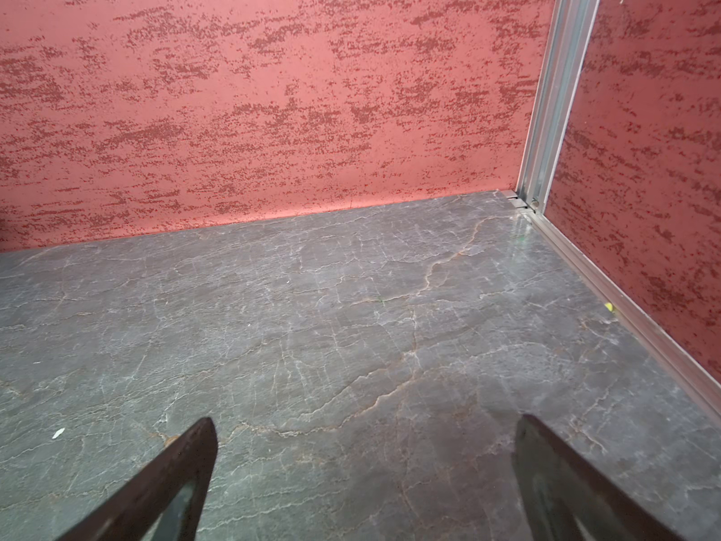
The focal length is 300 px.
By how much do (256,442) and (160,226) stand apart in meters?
0.412

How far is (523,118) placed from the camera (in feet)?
1.381

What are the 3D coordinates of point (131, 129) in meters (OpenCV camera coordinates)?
(-0.303, -0.176, 0.397)

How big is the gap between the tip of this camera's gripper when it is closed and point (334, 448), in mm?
125

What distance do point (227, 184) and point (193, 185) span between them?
50mm

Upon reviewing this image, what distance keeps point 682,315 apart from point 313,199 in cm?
44.0

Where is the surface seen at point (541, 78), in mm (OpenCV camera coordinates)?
(236, -234, 389)

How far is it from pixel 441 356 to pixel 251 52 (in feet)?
1.245

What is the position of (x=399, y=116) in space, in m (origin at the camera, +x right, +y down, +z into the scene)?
(0.052, -0.196, 0.408)

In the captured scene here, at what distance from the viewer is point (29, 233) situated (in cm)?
48.3

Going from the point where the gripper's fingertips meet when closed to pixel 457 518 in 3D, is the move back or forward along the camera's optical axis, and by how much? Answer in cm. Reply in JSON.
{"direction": "forward", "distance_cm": 7.4}

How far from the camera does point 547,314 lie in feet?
0.872

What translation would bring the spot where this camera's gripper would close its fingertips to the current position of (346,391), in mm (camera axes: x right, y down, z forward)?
(-10, 37, 136)

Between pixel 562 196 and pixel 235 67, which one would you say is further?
pixel 562 196

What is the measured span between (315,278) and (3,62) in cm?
43.6

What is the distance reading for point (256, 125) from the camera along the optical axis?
402 millimetres

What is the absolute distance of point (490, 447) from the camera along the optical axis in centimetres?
19.4

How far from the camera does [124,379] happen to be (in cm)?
26.1

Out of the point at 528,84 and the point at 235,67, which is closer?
the point at 235,67

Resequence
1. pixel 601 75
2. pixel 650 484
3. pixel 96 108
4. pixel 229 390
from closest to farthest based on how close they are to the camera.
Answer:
pixel 650 484
pixel 229 390
pixel 601 75
pixel 96 108

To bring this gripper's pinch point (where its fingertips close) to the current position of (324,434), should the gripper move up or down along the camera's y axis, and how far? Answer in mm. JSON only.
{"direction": "down", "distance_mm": 56}

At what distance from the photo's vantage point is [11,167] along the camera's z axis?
16.54 inches

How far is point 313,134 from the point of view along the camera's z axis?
414mm

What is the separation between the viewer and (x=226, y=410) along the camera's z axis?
231 millimetres

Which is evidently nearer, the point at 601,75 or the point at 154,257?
the point at 601,75

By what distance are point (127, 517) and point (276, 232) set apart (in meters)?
0.373

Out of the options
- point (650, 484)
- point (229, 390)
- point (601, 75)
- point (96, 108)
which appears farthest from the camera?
point (96, 108)
